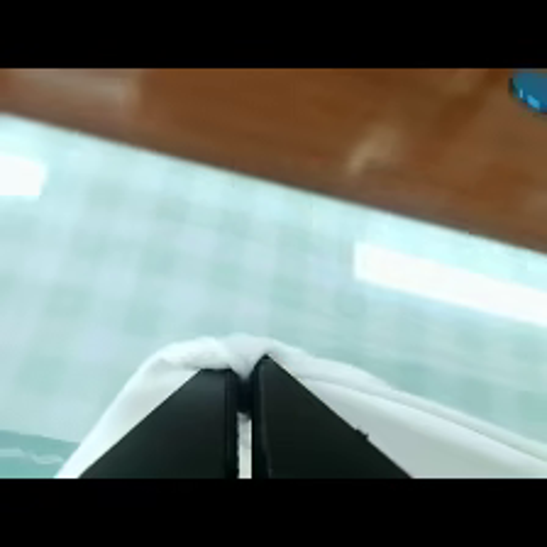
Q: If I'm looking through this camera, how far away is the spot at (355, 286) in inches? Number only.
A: 27.7
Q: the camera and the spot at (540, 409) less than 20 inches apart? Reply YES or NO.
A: NO
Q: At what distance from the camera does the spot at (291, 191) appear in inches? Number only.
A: 29.4
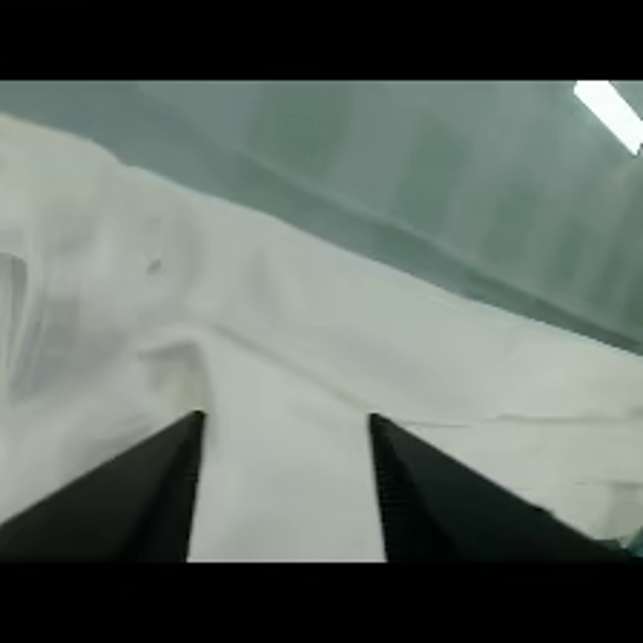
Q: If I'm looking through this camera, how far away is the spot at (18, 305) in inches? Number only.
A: 7.3
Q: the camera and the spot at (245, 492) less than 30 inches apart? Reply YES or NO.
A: YES
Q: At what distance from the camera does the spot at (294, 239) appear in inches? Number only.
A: 9.8
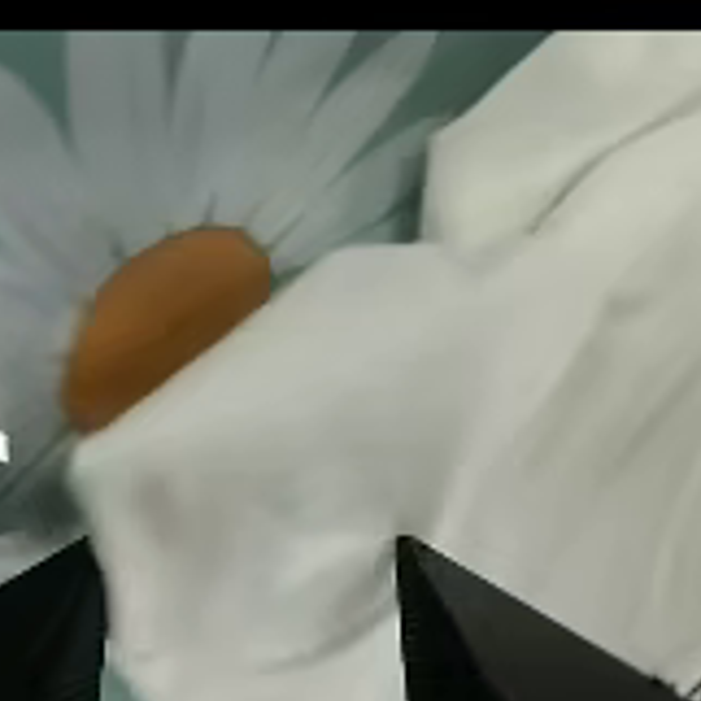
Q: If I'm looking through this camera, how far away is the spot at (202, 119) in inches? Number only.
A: 5.8
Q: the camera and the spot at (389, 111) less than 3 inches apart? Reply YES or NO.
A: NO
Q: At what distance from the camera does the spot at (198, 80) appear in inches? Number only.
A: 5.6
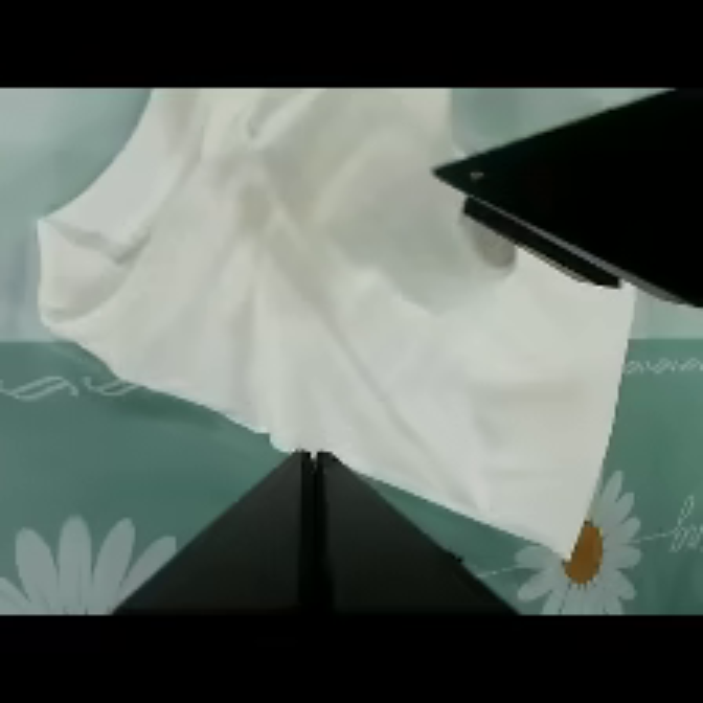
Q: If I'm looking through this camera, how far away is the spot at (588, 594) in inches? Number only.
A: 18.6
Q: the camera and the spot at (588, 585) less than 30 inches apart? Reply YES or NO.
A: YES
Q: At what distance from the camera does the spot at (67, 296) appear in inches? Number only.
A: 12.4
